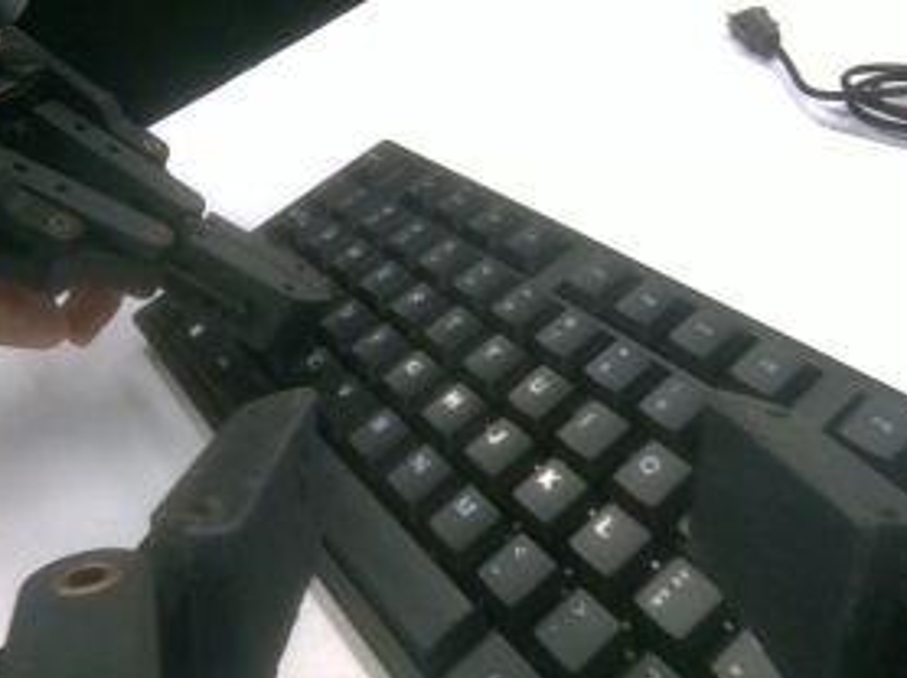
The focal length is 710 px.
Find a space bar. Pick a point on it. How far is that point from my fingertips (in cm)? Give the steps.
Where the fingertips would meet: at (498, 432), depth ≈ 11.2 cm
Space bar: at (432, 617), depth ≈ 15.7 cm
Ahead = object depth - fingertip depth = 15.7 - 11.2 = 4.5 cm
Right of the fingertips ≈ -1.1 cm
Down from the fingertips ≈ 4.4 cm
Distance = sqrt(ahead^2 + right^2 + down^2) = sqrt(4.5^2 + (-1.1)^2 + 4.4^2) = 6.4 cm
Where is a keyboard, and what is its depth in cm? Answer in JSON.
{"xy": [517, 366], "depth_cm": 19.5}
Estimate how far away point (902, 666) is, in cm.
7.1
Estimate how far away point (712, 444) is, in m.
0.10
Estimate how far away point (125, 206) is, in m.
0.18
